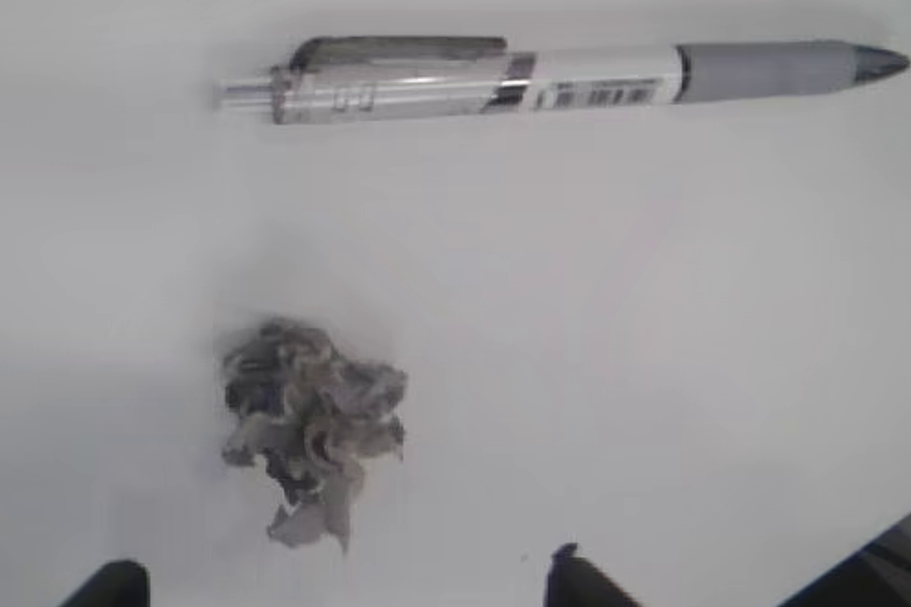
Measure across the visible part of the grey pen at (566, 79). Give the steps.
Real size: about 13.6 cm
Opposite edges: (252, 79), (880, 79)
Apparent size = 880 - 252 = 628 px
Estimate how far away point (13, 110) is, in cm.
17.5
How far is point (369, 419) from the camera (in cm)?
18.0
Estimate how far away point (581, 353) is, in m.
0.207
